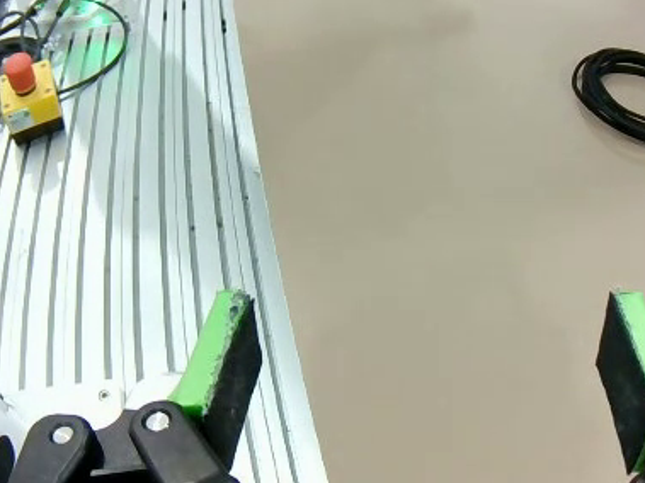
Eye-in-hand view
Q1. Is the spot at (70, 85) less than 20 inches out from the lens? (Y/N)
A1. N.

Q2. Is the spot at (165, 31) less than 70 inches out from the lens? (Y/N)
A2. Y.

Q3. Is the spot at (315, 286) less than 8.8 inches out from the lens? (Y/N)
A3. N.

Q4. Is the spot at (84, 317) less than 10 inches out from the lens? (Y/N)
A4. N.

